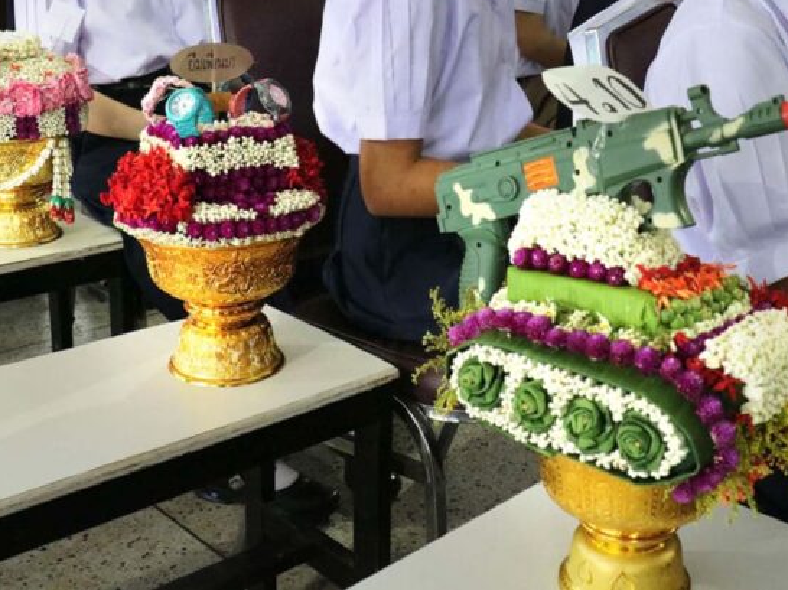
1. Please tell me the depth of the toy machine gun at <595, 162> as seen from the camera. Report lengths in centimetres. Roughly is fine. Leave out the unit.
119
2. Find the depth of the gold pedestal bowl at <224, 307>. Report lengths in centimetres. Roughly is fine. Leave out the unit.
156
3. Which is farther from the spot the photo was taken from, the floral tribute arrangement at <640, 358> or the white short sleeve at <762, 170>?
white short sleeve
4. Let me check the distance from the gold pedestal bowl at <224, 307> to the gun barrel at <749, 124>. Report lengths in centimetres. Roughly is fine. Leave out the unit.
64
5. What's the length of the vector from the toy machine gun at <595, 162> to the white short sleeve at <762, 170> (centimetres)? Roughly is fine. Leave out the unit.
33
